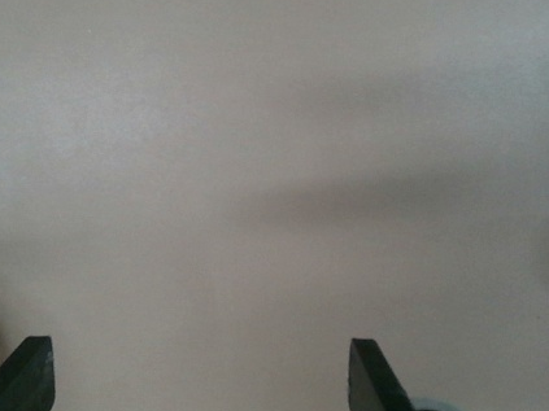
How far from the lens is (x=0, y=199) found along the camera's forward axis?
42.6 centimetres

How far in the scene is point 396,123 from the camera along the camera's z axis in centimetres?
43.2

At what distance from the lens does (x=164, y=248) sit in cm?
44.1

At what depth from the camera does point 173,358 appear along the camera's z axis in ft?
1.509

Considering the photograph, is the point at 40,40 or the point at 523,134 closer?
the point at 40,40

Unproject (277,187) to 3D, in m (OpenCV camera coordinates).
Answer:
(0.002, -0.016, 0.437)

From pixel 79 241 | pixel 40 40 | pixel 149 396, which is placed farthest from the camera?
pixel 149 396

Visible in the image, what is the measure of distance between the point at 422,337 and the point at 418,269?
0.209 ft

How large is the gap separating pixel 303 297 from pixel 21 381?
1.121ft

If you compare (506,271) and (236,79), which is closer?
(236,79)

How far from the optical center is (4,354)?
1.482 ft

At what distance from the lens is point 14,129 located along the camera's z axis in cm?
41.6

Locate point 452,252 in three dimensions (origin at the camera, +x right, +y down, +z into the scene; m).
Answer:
(0.154, 0.040, 0.455)

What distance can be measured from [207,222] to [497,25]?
0.965ft

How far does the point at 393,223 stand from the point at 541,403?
217 mm

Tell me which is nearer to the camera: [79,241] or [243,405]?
[79,241]

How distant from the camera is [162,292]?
44.9 centimetres

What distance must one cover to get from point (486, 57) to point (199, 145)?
0.824 ft

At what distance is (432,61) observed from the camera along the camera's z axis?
0.424 m

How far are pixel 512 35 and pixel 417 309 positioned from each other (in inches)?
9.69

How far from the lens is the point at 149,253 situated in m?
0.442

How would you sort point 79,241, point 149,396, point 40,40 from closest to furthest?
point 40,40 < point 79,241 < point 149,396

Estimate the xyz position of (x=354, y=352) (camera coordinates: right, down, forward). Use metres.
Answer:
(0.023, 0.042, 0.149)
